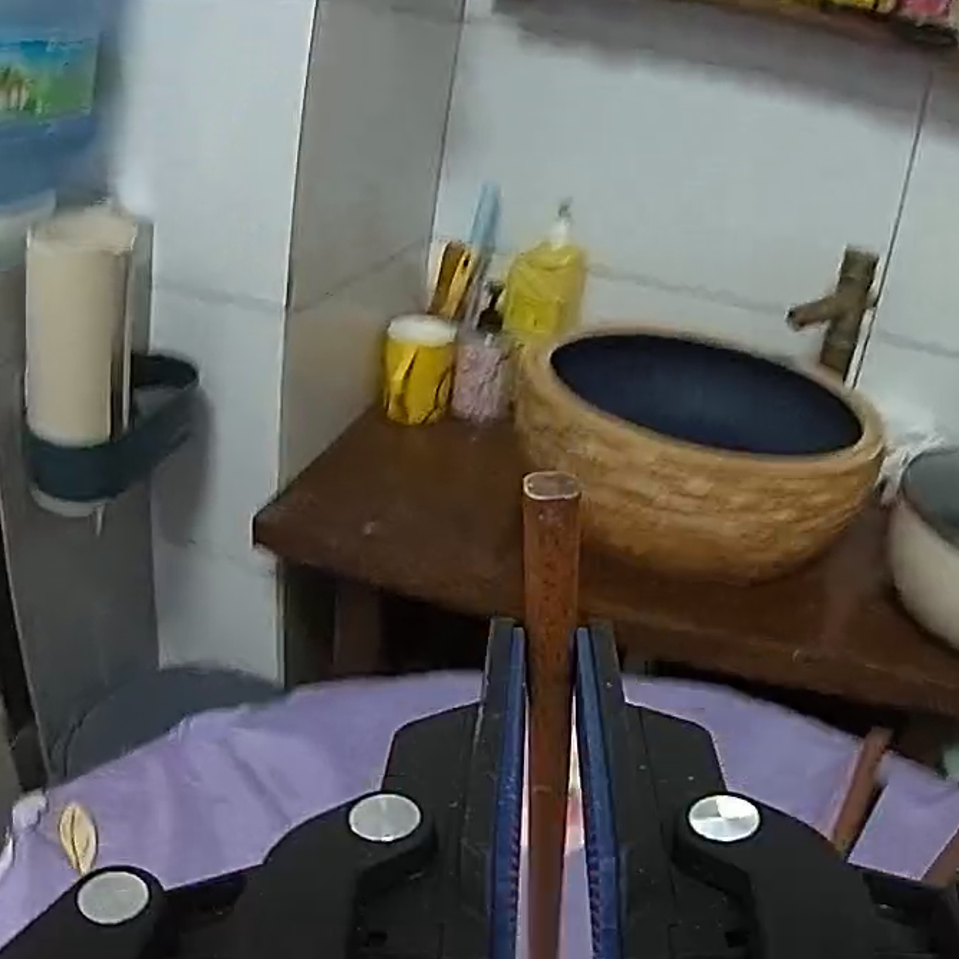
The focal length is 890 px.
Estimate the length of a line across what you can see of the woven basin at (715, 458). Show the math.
Physical size ≈ 33.7 cm
Opposite edges: (519, 399), (857, 510)
Size in pixels = √((857 − 519)² + (510 − 399)²) = 356 px
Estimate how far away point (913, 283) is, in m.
1.056
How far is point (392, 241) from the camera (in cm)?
103.2
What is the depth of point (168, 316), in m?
0.833
